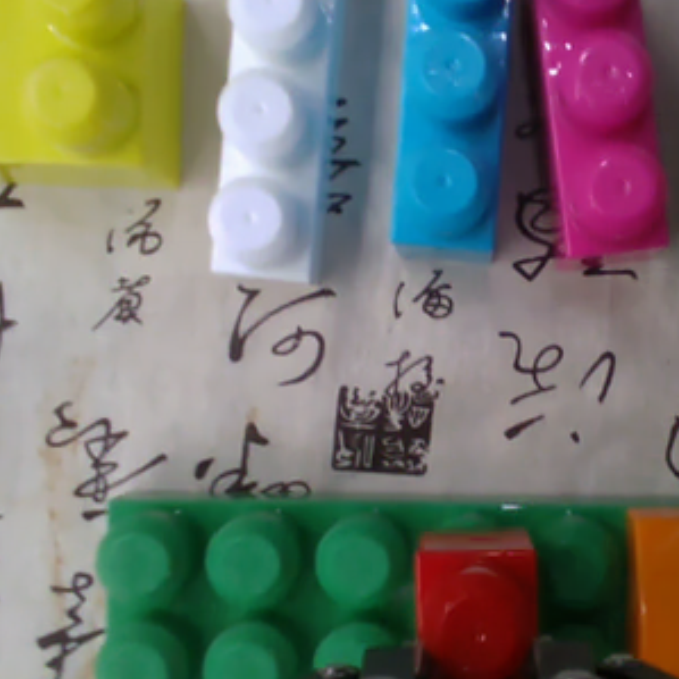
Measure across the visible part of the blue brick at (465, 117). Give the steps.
Physical size ≈ 2.9 cm
Edge pixels: (404, 113), (503, 120)
Apparent size = √((503 − 404)² + (120 − 113)²) = 99 px
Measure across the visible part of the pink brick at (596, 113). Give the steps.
Physical size ≈ 3.1 cm
Edge pixels: (545, 120), (653, 107)
Apparent size = √((653 − 545)² + (120 − 107)²) = 109 px
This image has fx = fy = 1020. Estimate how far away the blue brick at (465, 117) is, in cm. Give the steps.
Distance = focal length × physical size ÷ apparent size = 1020 × 2.9 ÷ 99 = 29.9 cm
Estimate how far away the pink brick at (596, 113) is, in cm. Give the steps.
Distance = focal length × physical size ÷ apparent size = 1020 × 3.1 ÷ 109 = 29.0 cm
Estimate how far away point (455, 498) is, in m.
0.33
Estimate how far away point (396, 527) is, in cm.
30.5
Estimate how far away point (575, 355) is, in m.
0.34
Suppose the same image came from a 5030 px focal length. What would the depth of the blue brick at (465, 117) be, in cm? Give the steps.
Distance = focal length × physical size ÷ apparent size = 5030 × 2.9 ÷ 99 = 147.3 cm
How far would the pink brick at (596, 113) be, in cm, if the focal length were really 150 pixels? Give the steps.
Distance = focal length × physical size ÷ apparent size = 150 × 3.1 ÷ 109 = 4.3 cm
